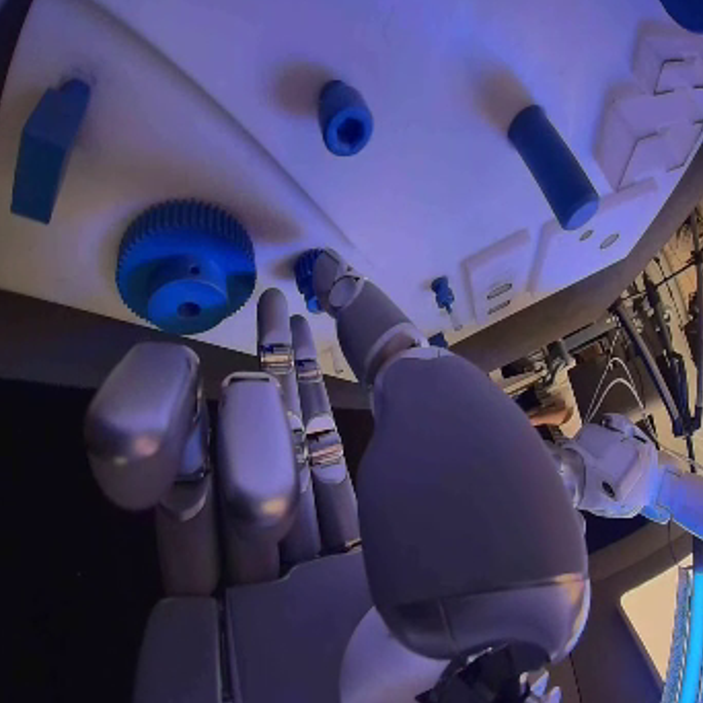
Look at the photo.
Question: What's the camera's distance to the spot at (379, 257)?
Answer: Roughly 0.149 meters

Question: In terms of depth, which comes first from the camera: the spot at (467, 140) or the spot at (276, 114)?
Answer: The spot at (276, 114)

Question: Would the spot at (280, 212) be more than 0.08 meters from the camera in this shot?
Answer: Yep

